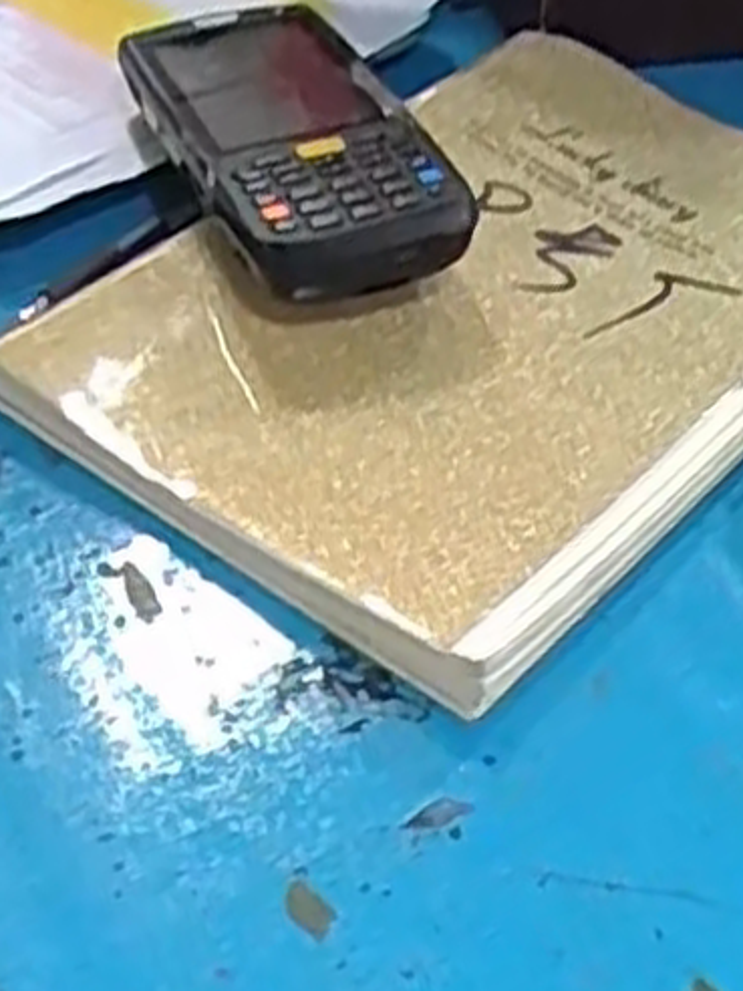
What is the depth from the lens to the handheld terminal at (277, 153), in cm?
44.4
